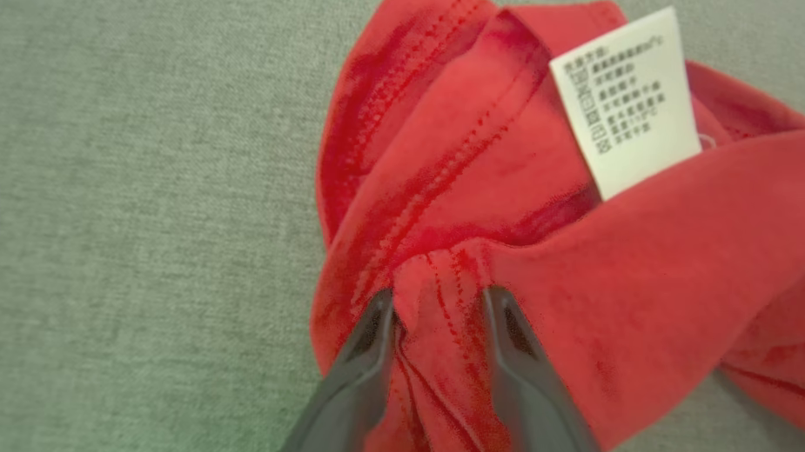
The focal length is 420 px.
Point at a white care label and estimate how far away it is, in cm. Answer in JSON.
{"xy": [621, 82], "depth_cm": 9.7}
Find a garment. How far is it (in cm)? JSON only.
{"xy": [784, 264], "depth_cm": 9.5}
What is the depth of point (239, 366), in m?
0.10
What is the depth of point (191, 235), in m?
0.10
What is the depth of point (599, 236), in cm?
10.1
